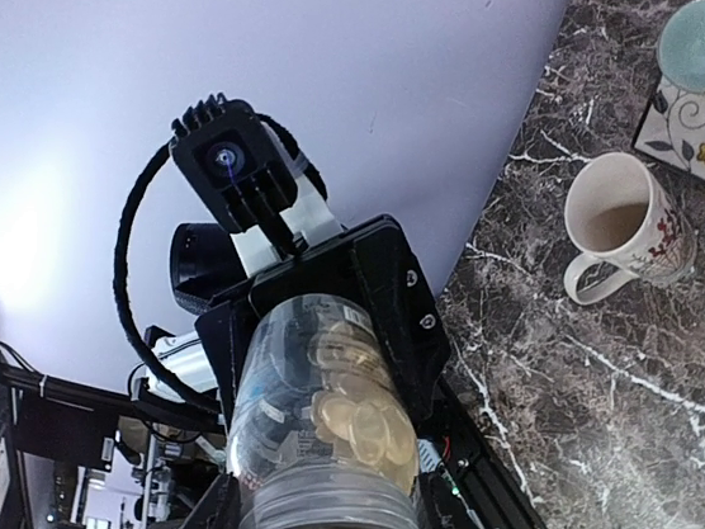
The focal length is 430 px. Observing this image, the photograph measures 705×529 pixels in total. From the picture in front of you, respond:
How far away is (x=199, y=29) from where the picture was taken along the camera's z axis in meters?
0.507

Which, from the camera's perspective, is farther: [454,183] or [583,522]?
[454,183]

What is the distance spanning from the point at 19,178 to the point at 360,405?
2.153 feet

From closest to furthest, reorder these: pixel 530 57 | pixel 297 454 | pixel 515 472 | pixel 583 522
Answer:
pixel 297 454
pixel 583 522
pixel 515 472
pixel 530 57

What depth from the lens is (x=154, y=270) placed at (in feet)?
2.044

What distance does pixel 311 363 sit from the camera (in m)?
0.114

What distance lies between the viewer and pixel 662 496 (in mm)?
304

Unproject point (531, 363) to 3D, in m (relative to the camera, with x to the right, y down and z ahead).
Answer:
(0.230, 0.125, 0.514)

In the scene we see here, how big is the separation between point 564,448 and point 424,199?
43.8 cm

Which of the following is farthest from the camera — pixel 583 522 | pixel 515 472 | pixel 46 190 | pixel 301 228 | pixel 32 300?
pixel 32 300

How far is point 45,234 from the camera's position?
1.789 ft

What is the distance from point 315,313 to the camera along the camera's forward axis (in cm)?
14.0

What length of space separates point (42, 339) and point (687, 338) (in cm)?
90.3

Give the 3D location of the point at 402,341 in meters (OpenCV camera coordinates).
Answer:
(0.016, 0.024, 0.136)

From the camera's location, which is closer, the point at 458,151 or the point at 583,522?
the point at 583,522

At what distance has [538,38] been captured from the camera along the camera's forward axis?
641 mm

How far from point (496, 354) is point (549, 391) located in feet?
0.366

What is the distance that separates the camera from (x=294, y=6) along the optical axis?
1.741 ft

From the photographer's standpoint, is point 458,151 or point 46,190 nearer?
point 46,190

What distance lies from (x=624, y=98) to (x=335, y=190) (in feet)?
1.444

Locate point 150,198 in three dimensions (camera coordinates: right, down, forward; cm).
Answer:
(-29.3, -9.7, 58.0)

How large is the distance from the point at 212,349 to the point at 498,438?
1.573 ft

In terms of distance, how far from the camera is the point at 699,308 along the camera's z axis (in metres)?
0.332
